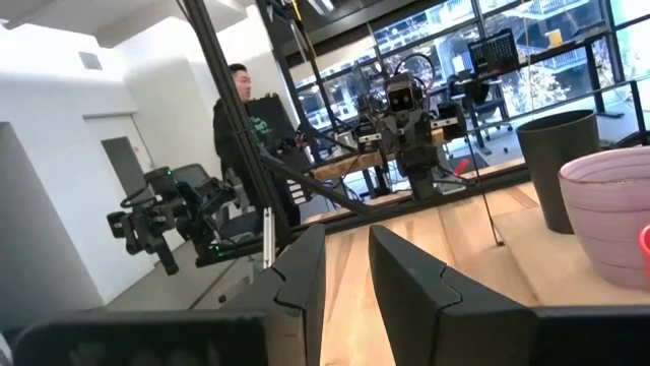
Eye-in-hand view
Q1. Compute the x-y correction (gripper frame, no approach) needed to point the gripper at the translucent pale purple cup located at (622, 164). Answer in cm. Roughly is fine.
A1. It's 27 cm right and 4 cm down.

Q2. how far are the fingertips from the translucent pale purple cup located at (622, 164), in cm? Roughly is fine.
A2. 34 cm away.

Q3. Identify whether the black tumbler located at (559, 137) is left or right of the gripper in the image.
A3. Right, as far as I can tell.

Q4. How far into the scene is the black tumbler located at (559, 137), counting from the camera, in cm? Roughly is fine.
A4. Roughly 37 cm from the viewpoint.

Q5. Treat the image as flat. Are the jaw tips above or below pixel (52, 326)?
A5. In the image, the jaw tips are above pixel (52, 326).

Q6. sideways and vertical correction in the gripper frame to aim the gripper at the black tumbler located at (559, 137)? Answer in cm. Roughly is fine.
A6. It's 25 cm right and 3 cm down in the gripper's frame.

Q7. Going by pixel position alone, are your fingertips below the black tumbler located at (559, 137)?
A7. Yes.

